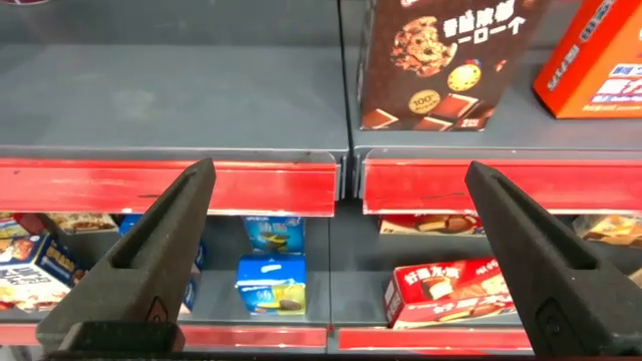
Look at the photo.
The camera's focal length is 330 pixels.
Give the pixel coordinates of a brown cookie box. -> (445, 60)
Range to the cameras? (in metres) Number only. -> Not in view.
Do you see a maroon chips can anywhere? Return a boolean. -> False
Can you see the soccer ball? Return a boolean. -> False
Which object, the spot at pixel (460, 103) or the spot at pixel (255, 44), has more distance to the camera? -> spot at pixel (255, 44)
